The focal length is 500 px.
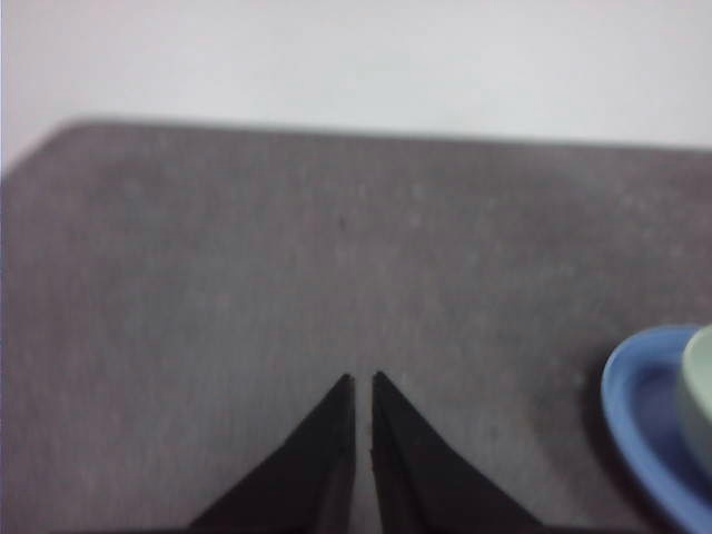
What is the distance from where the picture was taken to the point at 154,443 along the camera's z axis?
27.2 cm

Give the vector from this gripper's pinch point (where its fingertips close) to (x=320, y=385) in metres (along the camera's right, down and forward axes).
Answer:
(-0.028, 0.044, 0.194)

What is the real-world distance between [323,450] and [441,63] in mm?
682

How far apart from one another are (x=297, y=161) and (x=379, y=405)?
0.544 metres

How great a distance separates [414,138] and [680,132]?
1.393 feet

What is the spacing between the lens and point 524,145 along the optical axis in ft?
2.414

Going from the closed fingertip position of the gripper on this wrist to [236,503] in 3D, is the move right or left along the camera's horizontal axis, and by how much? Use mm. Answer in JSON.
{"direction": "left", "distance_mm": 19}

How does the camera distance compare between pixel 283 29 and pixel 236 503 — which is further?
pixel 283 29

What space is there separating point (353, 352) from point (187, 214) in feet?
0.780

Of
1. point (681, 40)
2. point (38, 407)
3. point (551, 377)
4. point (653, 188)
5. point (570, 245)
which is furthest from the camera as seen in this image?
point (681, 40)

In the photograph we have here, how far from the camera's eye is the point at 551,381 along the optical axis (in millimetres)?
341

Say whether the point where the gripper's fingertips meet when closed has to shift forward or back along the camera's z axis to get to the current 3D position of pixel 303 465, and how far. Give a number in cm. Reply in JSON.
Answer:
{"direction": "back", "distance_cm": 4.2}

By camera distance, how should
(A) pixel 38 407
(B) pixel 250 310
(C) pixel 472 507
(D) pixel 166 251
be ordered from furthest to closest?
(D) pixel 166 251 > (B) pixel 250 310 > (A) pixel 38 407 > (C) pixel 472 507

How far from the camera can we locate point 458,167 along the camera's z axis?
64.5 centimetres

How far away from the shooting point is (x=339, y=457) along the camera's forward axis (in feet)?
0.303

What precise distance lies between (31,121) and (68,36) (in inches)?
4.92

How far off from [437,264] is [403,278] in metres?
0.042

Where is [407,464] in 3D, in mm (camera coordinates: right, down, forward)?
(7, 31, 81)

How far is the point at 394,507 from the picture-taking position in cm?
8.9

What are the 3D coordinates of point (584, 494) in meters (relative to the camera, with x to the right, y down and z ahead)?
(0.117, 0.121, 0.270)

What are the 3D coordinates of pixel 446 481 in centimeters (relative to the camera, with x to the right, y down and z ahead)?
(1.2, 3.2, 7.6)

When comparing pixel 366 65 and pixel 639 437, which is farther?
pixel 366 65

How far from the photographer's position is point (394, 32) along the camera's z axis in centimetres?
65.7

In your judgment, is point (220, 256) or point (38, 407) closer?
point (38, 407)

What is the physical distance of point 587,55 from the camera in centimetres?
70.0

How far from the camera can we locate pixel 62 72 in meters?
0.635

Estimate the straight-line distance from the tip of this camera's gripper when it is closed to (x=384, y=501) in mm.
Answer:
27
